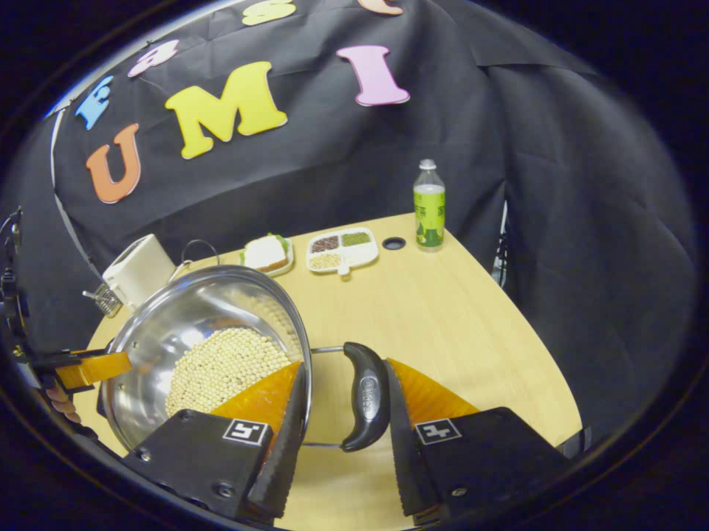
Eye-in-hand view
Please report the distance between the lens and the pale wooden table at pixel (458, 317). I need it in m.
0.336m.
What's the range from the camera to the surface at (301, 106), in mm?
542mm.
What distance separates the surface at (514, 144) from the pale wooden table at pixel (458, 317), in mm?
693mm.
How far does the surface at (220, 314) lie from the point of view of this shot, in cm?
23.1cm.
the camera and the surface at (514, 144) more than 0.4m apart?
Yes.
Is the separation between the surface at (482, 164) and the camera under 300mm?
No.
